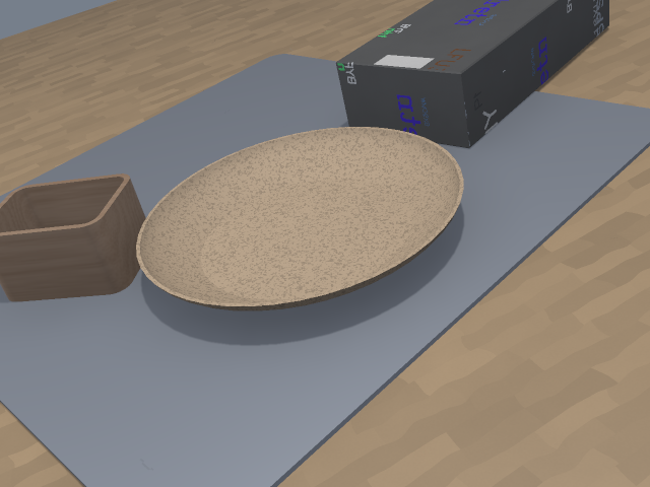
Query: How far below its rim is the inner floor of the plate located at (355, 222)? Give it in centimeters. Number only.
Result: 2
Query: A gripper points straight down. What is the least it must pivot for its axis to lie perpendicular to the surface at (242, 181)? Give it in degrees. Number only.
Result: 31
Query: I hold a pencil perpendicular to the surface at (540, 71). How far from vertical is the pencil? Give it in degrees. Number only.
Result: 90
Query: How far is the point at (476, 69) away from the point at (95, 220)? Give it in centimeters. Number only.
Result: 22
